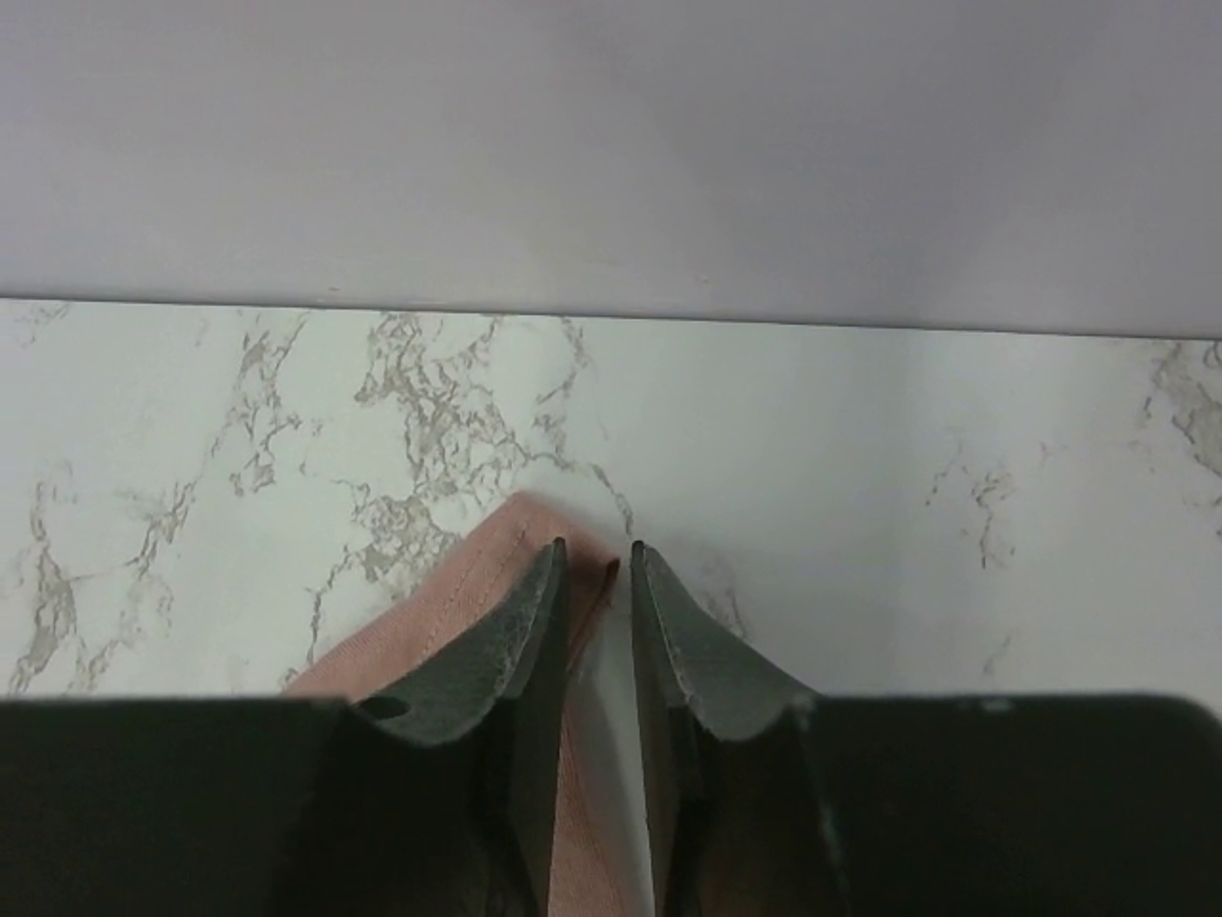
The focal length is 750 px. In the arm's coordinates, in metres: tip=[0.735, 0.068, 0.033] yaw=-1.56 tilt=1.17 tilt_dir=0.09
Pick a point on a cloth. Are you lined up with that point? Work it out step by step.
Cloth: at (493, 554)
Spot straight below the gripper: (604, 569)
Offset right in the image ≈ -0.024 m
Offset up in the image ≈ 0.003 m
Image right, in the arm's axes = (cos(yaw), sin(yaw)) = (cos(-1.56), sin(-1.56)) = (0.011, -1.000)
Image up, in the arm's axes = (-sin(yaw), cos(yaw)) = (1.000, 0.011)
Move = offset right × image right + offset up × image up = -0.024 × (0.011, -1.000) + 0.003 × (1.000, 0.011) = (0.003, 0.024) m
New position = tip + move = (0.735, 0.068) + (0.003, 0.024) = (0.738, 0.092) m
Length of the move = √(0.003² + 0.024²) = 0.024 m
Lined up (within 0.02 m)? 0.024 ≥ 0.02, so no
